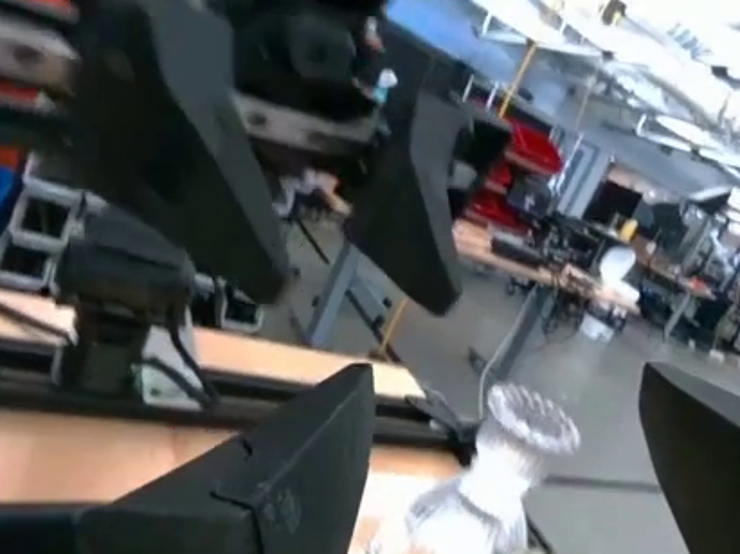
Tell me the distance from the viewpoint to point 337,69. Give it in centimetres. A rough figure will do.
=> 20 centimetres
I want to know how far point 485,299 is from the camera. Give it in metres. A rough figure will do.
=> 4.60 metres
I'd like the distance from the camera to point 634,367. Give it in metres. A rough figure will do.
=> 4.63 metres
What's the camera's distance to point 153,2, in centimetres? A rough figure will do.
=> 15 centimetres
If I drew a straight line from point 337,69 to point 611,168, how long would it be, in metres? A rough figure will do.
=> 5.53 metres
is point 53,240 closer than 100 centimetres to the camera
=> no
